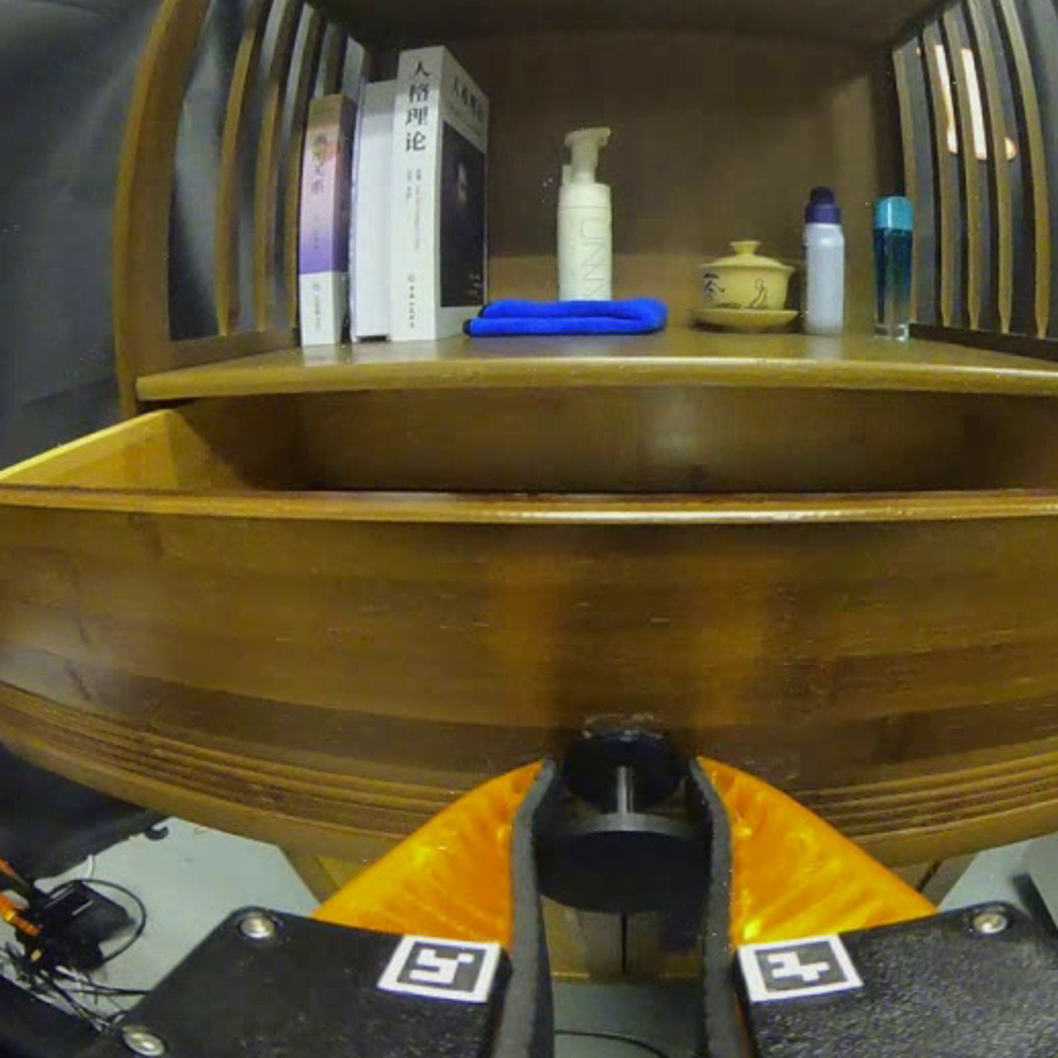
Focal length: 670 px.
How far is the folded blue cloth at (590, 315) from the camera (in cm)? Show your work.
Physical size ~ 14.3 cm
Edge pixels: (473, 319), (665, 314)
Apparent size = sqrt((665 - 473)**2 + (319 - 314)**2) = 192 px
Distance = focal length * physical size / apparent size = 670 * 14.3 / 192 = 49.9 cm
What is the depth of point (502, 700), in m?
0.144
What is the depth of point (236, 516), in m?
0.133
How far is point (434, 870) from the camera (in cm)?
9.0
